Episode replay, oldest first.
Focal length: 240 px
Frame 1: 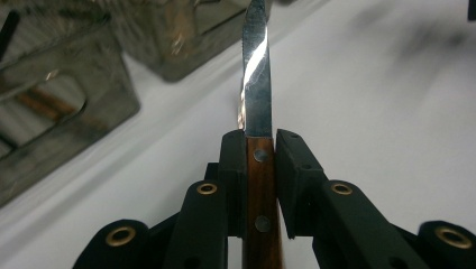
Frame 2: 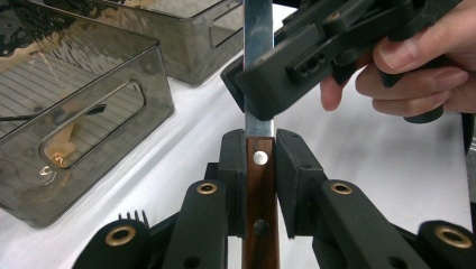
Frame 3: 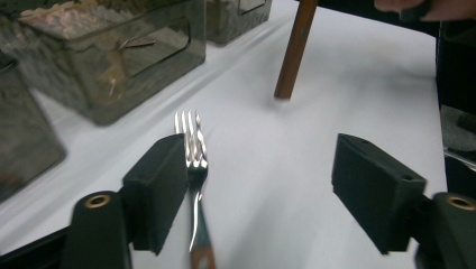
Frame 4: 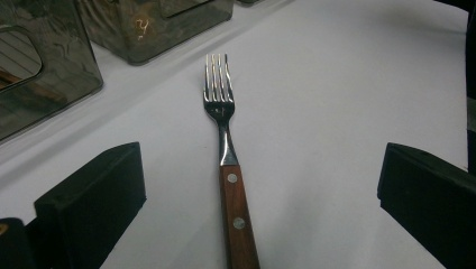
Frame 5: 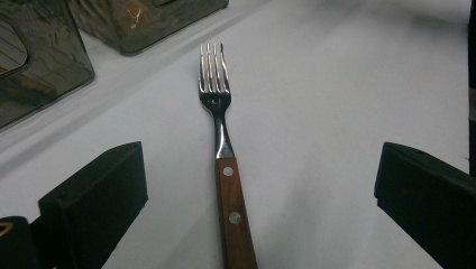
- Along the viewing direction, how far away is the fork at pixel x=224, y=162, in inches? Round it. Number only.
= 6
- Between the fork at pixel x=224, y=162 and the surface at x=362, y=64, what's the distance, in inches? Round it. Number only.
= 7
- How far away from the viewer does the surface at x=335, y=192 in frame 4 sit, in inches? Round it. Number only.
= 6
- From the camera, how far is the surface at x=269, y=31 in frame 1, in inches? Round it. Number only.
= 11
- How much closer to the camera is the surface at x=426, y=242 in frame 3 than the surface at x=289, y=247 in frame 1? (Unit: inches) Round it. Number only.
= 3
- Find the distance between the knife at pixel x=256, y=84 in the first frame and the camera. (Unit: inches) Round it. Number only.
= 5
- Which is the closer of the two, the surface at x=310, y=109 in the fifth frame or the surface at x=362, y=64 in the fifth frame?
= surface at x=310, y=109 in the fifth frame
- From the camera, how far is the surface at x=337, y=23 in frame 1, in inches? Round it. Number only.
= 11
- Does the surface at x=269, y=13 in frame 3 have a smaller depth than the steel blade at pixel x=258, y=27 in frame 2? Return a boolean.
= false
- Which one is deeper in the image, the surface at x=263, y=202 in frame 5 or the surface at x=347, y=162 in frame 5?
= surface at x=347, y=162 in frame 5
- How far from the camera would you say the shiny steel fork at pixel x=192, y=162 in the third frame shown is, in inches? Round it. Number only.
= 7
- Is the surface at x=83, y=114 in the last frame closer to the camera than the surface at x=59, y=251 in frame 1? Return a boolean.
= false
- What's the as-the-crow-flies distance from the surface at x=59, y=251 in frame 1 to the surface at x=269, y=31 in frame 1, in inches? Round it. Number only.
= 10
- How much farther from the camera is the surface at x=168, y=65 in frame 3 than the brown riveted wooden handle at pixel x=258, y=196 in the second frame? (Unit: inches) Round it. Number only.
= 6
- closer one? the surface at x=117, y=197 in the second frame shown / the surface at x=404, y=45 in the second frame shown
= surface at x=404, y=45 in the second frame shown
